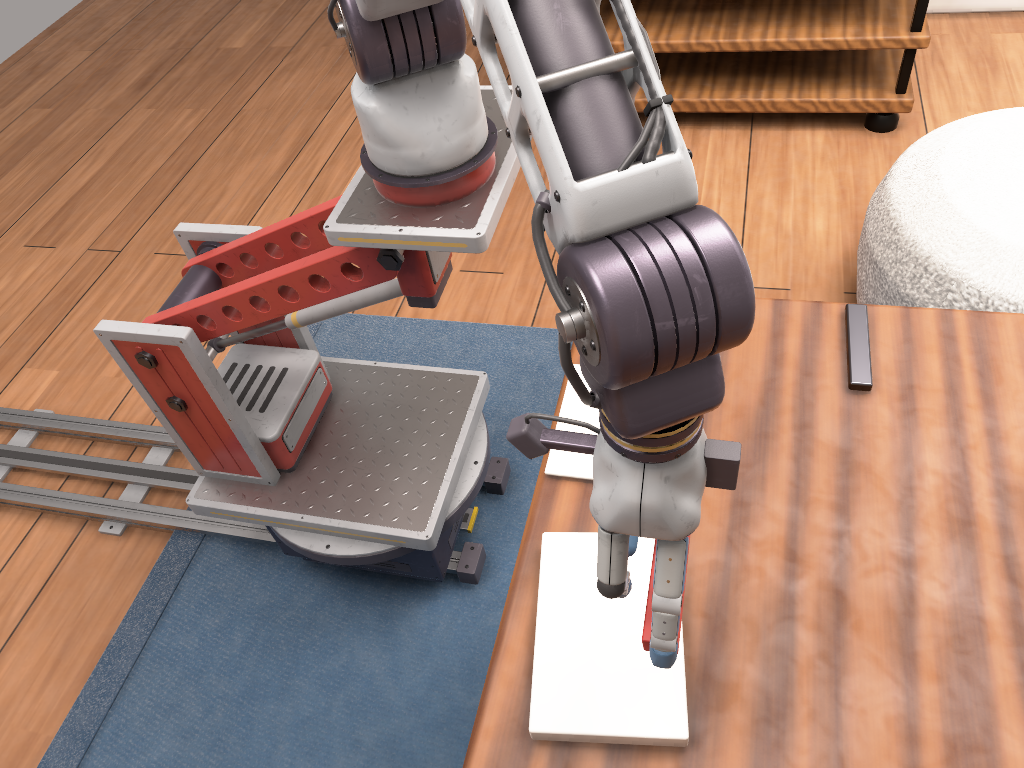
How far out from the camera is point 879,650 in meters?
0.680

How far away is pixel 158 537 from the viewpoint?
5.908 ft

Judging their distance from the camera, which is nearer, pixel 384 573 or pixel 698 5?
pixel 384 573

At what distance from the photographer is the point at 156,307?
2.364m

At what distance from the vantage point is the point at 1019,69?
2.602 meters

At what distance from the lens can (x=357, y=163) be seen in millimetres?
2754

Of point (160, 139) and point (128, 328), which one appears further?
point (160, 139)

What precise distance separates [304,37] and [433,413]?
8.629 ft

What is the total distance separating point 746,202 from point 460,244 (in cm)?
162.5

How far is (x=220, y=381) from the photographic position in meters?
1.299

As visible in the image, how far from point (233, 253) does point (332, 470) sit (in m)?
0.440

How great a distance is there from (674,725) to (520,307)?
5.223ft

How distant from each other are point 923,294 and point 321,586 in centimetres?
136.7

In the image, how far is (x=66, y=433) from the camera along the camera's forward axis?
2.038 meters

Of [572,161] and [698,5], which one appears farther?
[698,5]

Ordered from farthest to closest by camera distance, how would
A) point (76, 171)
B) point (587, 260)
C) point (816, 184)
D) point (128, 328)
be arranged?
point (76, 171) → point (816, 184) → point (128, 328) → point (587, 260)

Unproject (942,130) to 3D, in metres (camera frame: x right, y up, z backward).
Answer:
(0.988, 0.582, -1.816)

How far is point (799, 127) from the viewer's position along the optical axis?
2547 millimetres

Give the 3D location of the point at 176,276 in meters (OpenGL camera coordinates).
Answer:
(-1.040, 0.333, -2.454)

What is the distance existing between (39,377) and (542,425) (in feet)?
7.155

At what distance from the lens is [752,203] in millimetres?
2320

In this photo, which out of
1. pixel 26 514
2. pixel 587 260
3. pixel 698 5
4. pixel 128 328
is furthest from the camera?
pixel 698 5

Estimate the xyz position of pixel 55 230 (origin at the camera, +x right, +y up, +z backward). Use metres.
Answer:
(-1.570, 0.528, -2.722)
